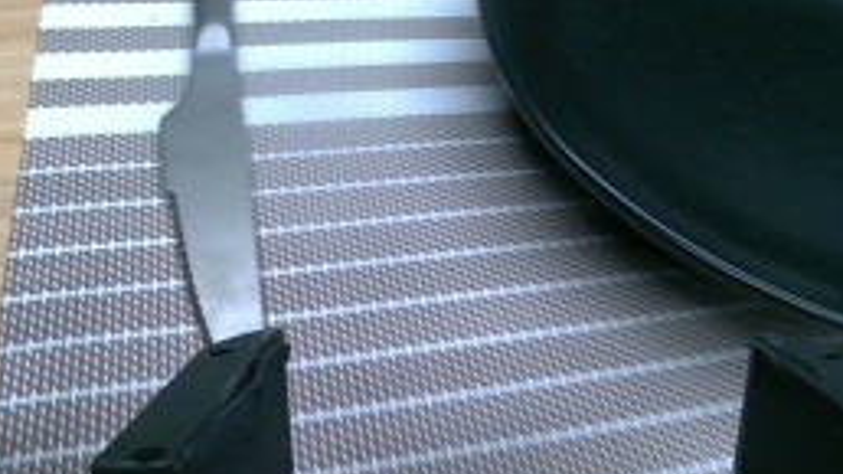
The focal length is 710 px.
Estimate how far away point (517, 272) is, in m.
0.173
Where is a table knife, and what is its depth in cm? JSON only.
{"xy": [210, 191], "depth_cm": 17.4}
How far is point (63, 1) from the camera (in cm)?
20.8
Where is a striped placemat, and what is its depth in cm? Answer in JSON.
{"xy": [442, 436], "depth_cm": 14.8}
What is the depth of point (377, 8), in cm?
22.4
